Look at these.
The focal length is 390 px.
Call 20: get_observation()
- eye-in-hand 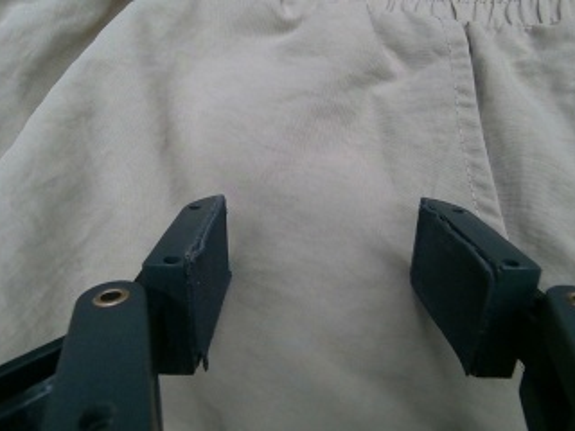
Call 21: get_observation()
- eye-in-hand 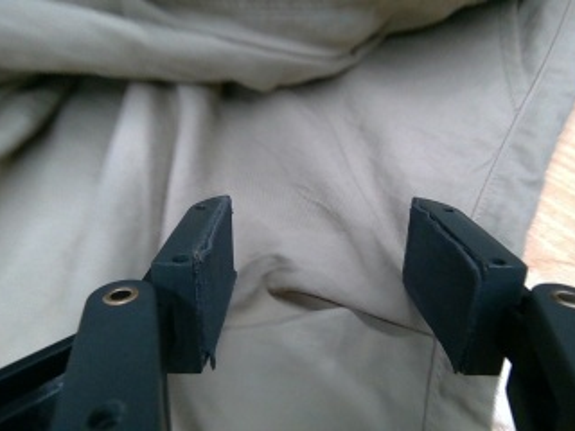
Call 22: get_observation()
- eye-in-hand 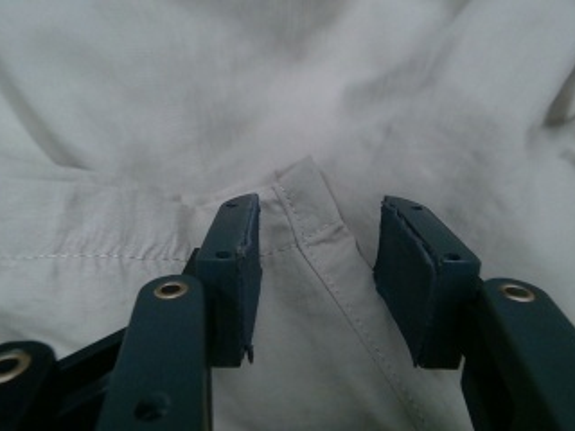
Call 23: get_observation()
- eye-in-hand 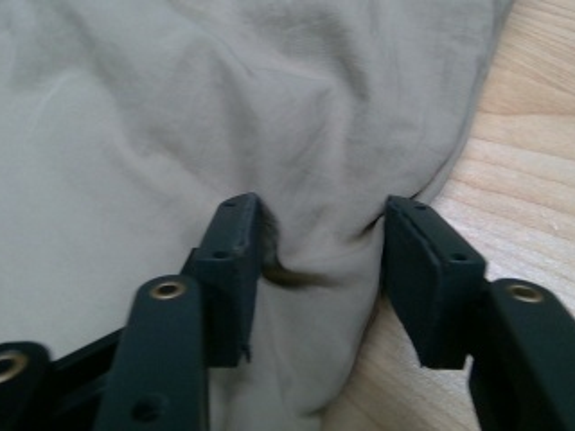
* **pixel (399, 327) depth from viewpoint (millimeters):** 95
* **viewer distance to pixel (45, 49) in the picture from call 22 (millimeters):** 150
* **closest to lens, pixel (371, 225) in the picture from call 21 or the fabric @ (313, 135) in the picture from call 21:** pixel (371, 225) in the picture from call 21
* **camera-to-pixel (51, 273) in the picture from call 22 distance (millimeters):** 122
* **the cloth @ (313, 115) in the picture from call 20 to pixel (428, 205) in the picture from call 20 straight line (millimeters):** 60
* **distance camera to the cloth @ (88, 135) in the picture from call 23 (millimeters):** 113
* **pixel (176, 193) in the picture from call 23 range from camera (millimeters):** 103
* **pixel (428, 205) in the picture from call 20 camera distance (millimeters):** 92
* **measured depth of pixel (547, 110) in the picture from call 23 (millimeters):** 135
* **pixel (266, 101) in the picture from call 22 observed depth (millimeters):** 152
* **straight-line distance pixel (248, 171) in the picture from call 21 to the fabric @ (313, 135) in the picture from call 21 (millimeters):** 25
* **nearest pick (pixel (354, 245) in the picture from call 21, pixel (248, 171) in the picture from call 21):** pixel (354, 245) in the picture from call 21
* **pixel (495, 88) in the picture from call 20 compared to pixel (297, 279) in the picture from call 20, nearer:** pixel (297, 279) in the picture from call 20
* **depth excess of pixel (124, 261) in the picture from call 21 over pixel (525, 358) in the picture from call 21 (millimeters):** 36
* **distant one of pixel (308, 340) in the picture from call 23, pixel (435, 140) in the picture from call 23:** pixel (435, 140) in the picture from call 23
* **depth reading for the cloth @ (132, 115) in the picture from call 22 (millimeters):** 148
